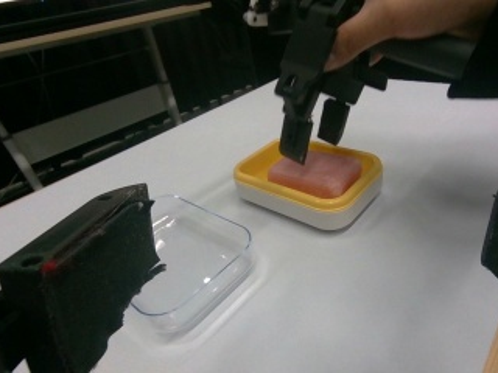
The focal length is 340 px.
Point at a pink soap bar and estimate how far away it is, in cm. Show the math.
Location: (329, 174)
Endpoints: (272, 167), (356, 180)
Size in pixels = sqrt((356 - 272)^2 + (180 - 167)^2) = 85 px
Actual size: about 7.9 cm
Depth = focal length * actual size / size in pixels = 340 * 7.9 / 85 = 31.6 cm
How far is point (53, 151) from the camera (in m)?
1.663
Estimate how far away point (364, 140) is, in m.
0.432
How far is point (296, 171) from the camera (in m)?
0.308
